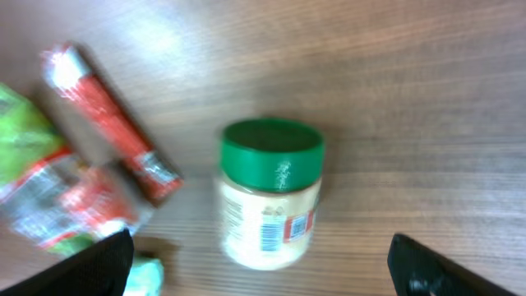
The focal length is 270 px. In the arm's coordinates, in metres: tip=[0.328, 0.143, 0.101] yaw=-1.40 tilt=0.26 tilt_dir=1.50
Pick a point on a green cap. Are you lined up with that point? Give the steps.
Green cap: at (273, 147)
Spot straight below the gripper: (286, 175)
Offset right in the picture ≈ -0.010 m
Offset up in the picture ≈ 0.013 m
Picture right, in the arm's axes = (cos(yaw), sin(yaw)) = (cos(-1.40), sin(-1.40)) = (0.170, -0.985)
Picture up, in the arm's axes = (-sin(yaw), cos(yaw)) = (0.985, 0.170)
Move = offset right · picture right + offset up · picture up = -0.010 · (0.170, -0.985) + 0.013 · (0.985, 0.170) = (0.011, 0.012) m
New position = tip + move = (0.328, 0.143) + (0.011, 0.012) = (0.339, 0.155) m
Length of the move = √(0.011² + 0.012²) = 0.016 m
Lined up (within 0.02 m)? 0.016 < 0.02, so yes
